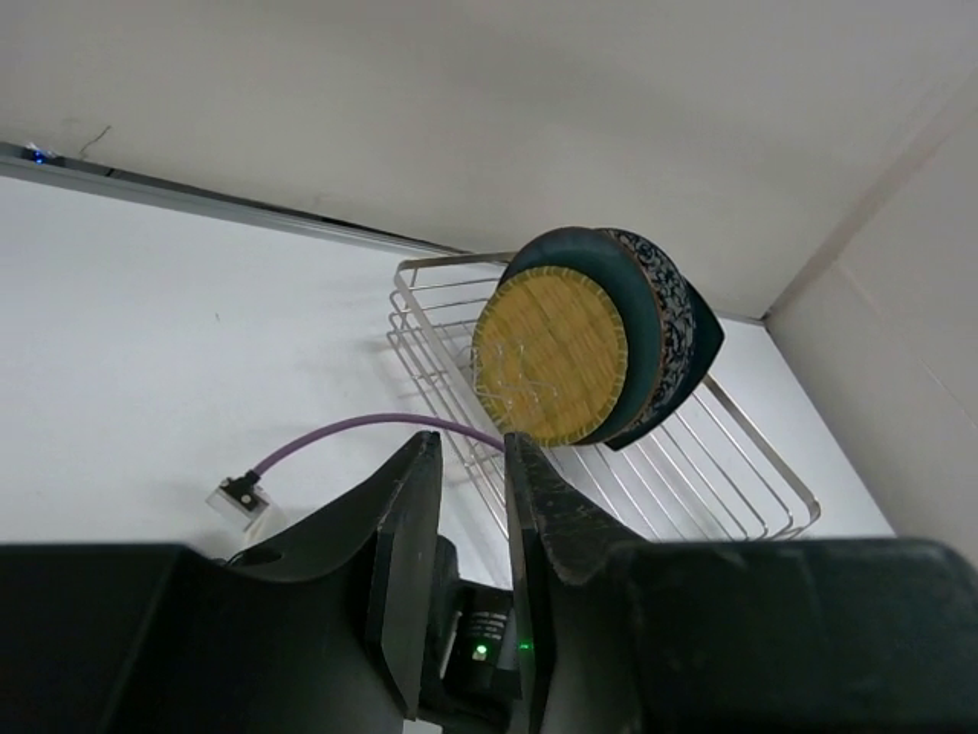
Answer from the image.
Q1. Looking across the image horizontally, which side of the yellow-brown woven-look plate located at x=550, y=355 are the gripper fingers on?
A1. left

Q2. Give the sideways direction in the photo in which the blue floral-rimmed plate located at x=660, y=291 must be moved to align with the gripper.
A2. left

